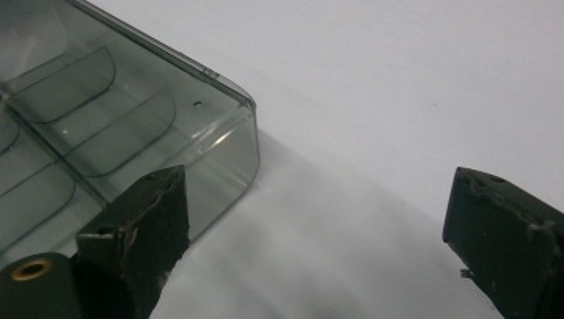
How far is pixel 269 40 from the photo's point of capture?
248mm

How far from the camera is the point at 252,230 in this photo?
0.154 metres

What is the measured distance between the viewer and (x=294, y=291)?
0.446ft

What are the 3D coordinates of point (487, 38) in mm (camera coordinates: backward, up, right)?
(-242, 85, 145)

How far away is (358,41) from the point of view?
244 millimetres

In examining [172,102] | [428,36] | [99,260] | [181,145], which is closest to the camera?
[99,260]

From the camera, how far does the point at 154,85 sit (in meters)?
0.217

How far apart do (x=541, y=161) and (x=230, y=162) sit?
0.157 meters

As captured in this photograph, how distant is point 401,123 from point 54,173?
0.615 ft

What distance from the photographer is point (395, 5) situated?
27.5 centimetres

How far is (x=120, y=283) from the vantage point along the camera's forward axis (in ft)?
0.209

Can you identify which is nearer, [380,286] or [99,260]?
[99,260]

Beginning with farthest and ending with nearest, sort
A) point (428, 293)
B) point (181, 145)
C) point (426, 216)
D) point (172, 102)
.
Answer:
1. point (172, 102)
2. point (181, 145)
3. point (426, 216)
4. point (428, 293)

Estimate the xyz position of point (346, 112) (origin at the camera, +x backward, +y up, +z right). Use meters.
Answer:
(-0.199, 0.027, 0.037)

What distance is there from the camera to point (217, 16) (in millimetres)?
271

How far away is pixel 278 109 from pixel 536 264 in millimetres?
155

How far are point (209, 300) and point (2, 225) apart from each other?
107 millimetres

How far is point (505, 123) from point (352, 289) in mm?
133

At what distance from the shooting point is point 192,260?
14.5 cm

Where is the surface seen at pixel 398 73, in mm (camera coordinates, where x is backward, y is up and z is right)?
(-221, 55, 75)

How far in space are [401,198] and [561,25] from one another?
0.207m

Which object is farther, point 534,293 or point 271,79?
point 271,79

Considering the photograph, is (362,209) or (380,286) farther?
(362,209)
